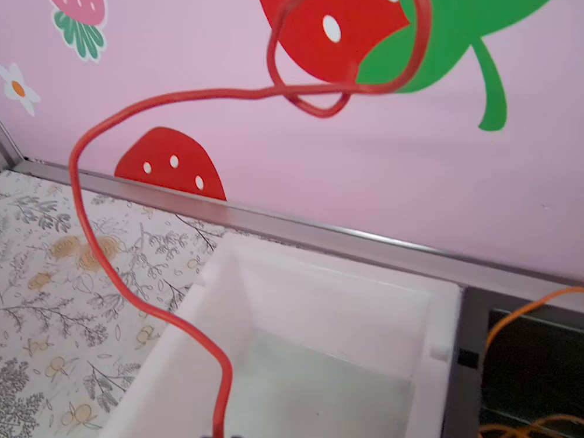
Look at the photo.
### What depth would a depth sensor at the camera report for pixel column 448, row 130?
27.0 centimetres

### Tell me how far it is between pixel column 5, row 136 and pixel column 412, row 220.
51.4 centimetres

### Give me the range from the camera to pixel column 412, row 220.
32.1 centimetres

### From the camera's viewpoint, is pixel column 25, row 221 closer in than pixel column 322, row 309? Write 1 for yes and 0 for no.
0

